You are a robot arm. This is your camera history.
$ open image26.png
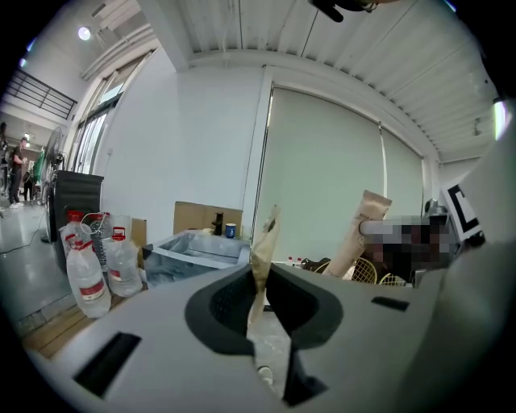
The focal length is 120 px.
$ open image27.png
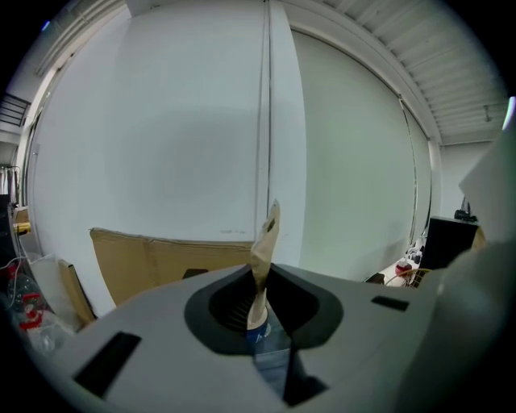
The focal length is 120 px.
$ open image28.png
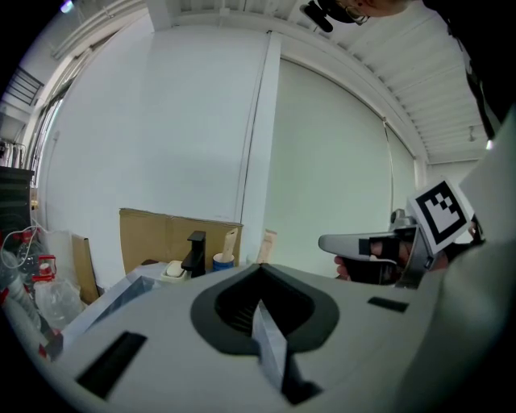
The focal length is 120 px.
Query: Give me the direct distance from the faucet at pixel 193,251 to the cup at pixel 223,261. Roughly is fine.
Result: approximately 11cm
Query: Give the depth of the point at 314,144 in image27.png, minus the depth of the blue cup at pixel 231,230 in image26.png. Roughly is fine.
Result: -35cm
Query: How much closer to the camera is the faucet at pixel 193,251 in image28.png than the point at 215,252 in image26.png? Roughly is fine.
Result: 47cm
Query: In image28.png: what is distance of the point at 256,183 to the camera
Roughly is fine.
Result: approximately 54cm
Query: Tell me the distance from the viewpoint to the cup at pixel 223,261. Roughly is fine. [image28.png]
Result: approximately 38cm
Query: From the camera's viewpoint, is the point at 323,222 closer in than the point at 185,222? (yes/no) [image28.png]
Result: no
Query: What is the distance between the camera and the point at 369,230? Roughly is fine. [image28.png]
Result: approximately 103cm
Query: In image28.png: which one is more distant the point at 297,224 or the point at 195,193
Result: the point at 297,224
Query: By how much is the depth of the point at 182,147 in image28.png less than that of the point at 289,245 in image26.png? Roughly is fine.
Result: 75cm
